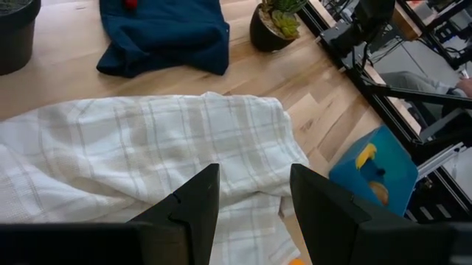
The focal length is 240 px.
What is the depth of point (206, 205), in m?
0.075
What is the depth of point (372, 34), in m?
0.580
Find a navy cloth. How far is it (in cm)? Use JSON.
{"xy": [169, 34], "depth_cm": 35.4}
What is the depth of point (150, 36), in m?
0.336
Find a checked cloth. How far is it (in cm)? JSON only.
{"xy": [99, 154], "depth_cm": 25.2}
